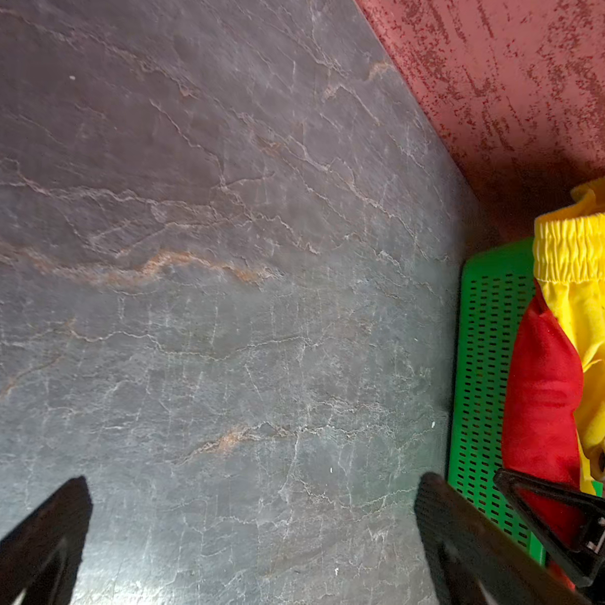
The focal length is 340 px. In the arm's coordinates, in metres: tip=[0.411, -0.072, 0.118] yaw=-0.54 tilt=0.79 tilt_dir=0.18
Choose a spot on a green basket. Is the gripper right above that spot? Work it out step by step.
Green basket: pixel (489, 341)
Going straight down, the gripper lands at: (127, 408)
Gap right in the picture ~ 0.380 m
Gap up in the picture ~ 0.012 m
Picture right, in the arm's axes = (cos(yaw), sin(yaw)) = (cos(-0.54), sin(-0.54)) = (0.858, -0.514)
Picture up, in the arm's axes = (-sin(yaw), cos(yaw)) = (0.514, 0.858)
Move = gap right * picture right + gap up * picture up = 0.380 * (0.858, -0.514) + 0.012 * (0.514, 0.858) = (0.332, -0.185) m
Target = tip + move = (0.411, -0.072) + (0.332, -0.185) = (0.743, -0.257) m
Distance to move = sqrt(0.332**2 + (-0.185)**2) = 0.380 m
Lined up (within 0.02 m)? 0.380 >= 0.02, so no
